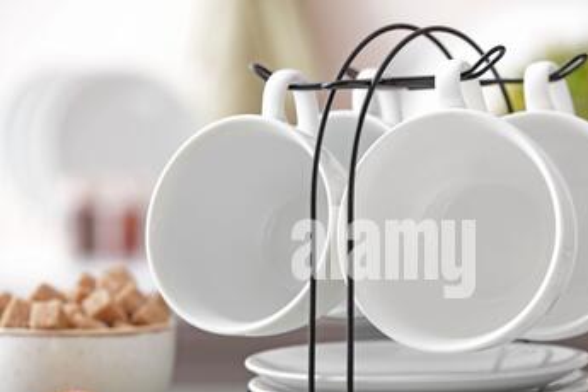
Query: What's the depth to pixel (268,212) in centimetres? Digits only.
Result: 95.5
Query: Can you tell how far pixel (75,317) is from the camera in centimetres? Digits only.
Result: 104.7
Query: What's the spatial distance between the white ceramic cup at (462,195) and pixel (268,212) in centimetres? Digits only.
Result: 9.5
